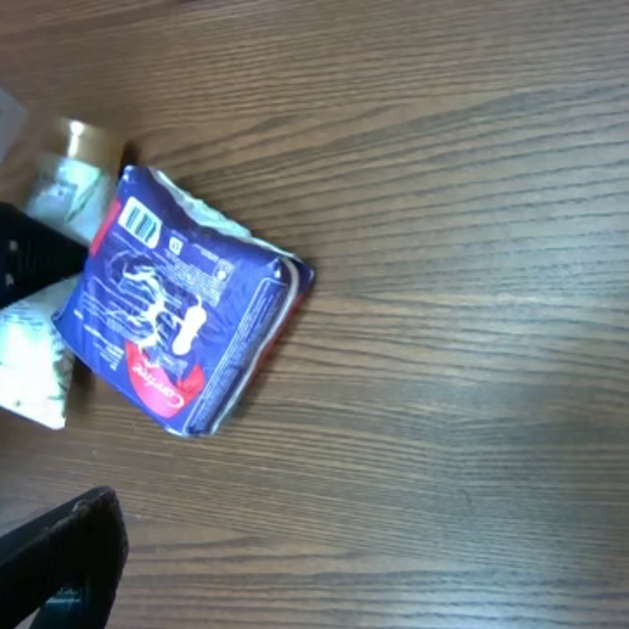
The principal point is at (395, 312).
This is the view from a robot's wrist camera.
Q: Please provide the camera-relative position of the purple pack as an (x, y, z) triple in m, using the convention x forward, y right, z up.
A: 0.334, -0.129, 0.000
Q: Using the camera's axis convention (x forward, y right, z up), give the vector in m that goes from the gripper's fingertips to the barcode.
A: 0.247, -0.153, 0.088
